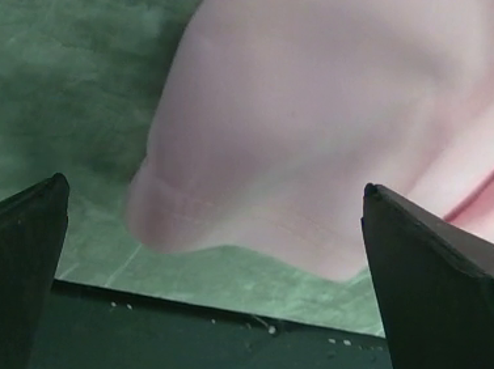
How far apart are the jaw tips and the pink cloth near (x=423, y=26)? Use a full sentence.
Measured from the fingertips, the pink cloth near (x=423, y=26) is 3.2 inches away.
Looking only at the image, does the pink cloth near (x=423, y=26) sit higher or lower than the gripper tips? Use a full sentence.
The pink cloth near (x=423, y=26) is higher in the image.
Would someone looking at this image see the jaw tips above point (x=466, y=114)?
No.
